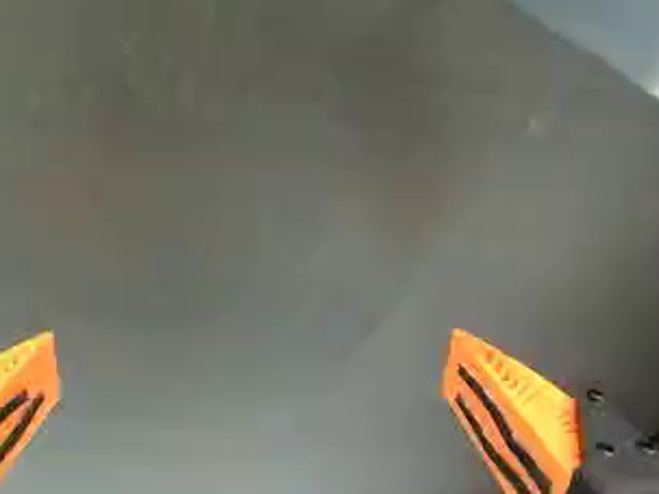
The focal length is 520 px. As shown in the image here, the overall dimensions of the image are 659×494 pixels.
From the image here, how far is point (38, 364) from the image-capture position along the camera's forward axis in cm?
15.9

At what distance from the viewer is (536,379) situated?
0.530 feet

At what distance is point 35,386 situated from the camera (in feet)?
0.52

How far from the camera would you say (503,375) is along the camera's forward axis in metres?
0.16

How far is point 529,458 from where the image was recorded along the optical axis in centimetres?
14.4

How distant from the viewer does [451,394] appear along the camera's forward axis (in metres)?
0.19
